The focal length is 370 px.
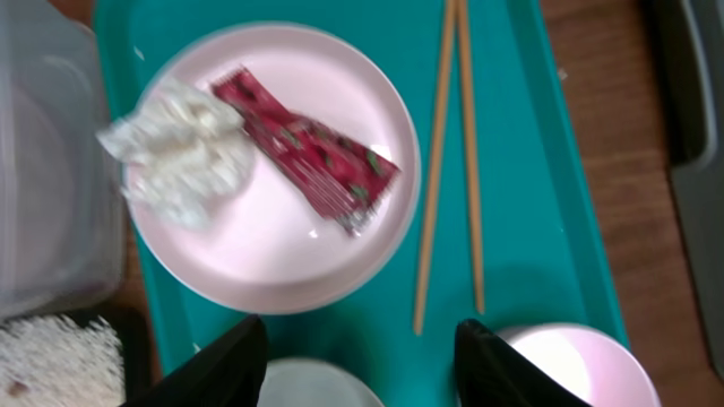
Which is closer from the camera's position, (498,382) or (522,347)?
(498,382)

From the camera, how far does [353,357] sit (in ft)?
0.823

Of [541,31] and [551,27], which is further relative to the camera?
[551,27]

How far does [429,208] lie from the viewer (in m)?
0.257

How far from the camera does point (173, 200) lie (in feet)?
0.719

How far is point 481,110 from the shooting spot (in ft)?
0.880

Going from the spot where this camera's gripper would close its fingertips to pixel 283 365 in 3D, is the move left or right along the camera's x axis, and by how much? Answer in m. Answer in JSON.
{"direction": "left", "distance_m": 0.045}

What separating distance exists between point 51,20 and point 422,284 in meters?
0.267

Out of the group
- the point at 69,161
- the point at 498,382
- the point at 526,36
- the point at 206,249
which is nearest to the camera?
the point at 498,382

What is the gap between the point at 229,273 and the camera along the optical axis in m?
0.242

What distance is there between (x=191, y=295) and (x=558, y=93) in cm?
29.1

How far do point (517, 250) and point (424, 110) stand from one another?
0.121 m

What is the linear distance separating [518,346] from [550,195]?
0.113 m

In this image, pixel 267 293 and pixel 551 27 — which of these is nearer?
pixel 267 293

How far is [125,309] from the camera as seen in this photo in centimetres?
23.8

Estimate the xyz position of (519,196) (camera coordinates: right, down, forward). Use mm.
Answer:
(114, -6, 267)

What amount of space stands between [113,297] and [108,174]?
82mm

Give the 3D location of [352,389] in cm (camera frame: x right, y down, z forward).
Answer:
(-0.7, 11.0, 21.8)

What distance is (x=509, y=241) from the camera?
26.5cm

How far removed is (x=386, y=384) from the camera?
252 mm

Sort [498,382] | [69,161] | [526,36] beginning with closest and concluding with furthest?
[498,382] < [69,161] < [526,36]

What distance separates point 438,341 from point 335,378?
80 mm

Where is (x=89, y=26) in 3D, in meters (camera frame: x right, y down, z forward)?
(-0.190, -0.124, 0.252)

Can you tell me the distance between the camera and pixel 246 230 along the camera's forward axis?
0.247m

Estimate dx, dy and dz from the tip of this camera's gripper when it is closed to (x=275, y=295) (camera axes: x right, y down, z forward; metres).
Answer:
(-0.056, 0.025, 0.143)

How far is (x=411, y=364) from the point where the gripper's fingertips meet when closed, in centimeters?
17.9

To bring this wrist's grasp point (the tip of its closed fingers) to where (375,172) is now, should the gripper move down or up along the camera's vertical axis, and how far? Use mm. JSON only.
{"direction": "up", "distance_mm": 53}
